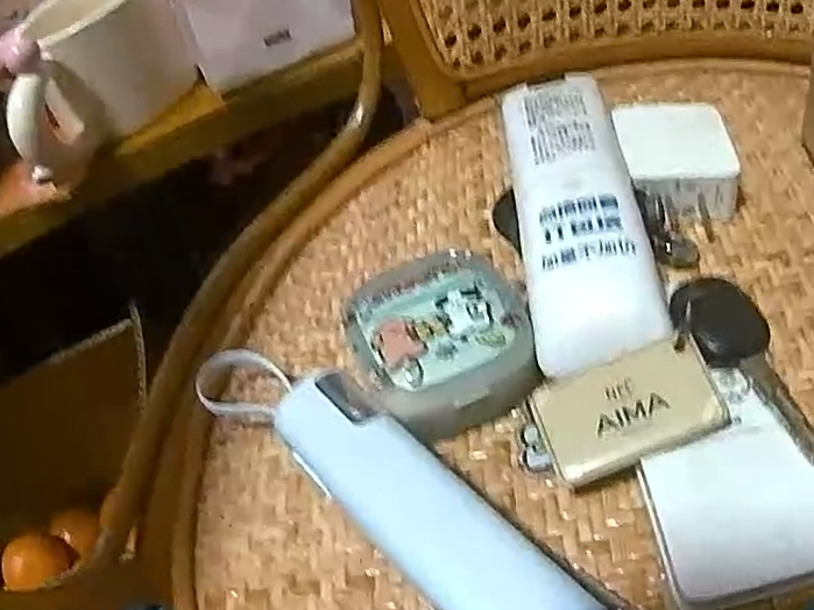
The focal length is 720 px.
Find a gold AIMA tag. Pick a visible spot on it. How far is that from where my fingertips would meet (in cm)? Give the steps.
Where the fingertips would meet: at (487, 586), depth ≈ 13.1 cm
Gold AIMA tag: at (630, 415), depth ≈ 19.9 cm
Ahead = object depth - fingertip depth = 19.9 - 13.1 = 6.8 cm
Right of the fingertips ≈ 4.0 cm
Down from the fingertips ≈ -3.0 cm
Straight-line distance = √(ahead² + right² + down²) = √(6.8² + 4.0² + (-3.0)²) = 8.4 cm
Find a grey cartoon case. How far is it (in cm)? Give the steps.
Position in the image: (444, 339)
Edge pixels: (363, 377), (527, 310)
Span in pixels = √((527 - 363)² + (377 - 310)²) = 177 px
Physical span ≈ 5.4 cm
Depth = focal length × physical span / span in pixels = 720 × 5.4 / 177 = 22.0 cm
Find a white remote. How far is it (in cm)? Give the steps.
Position in the image: (587, 232)
Edge pixels: (519, 238), (640, 207)
Span in pixels = √((640 - 519)² + (238 - 207)²) = 125 px
Physical span ≈ 4.1 cm
Depth = focal length × physical span / span in pixels = 720 × 4.1 / 125 = 23.6 cm
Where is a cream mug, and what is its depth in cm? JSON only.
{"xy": [110, 51], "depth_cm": 32.6}
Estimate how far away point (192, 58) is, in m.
0.371
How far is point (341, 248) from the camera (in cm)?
29.5
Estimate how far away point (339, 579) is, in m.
0.204
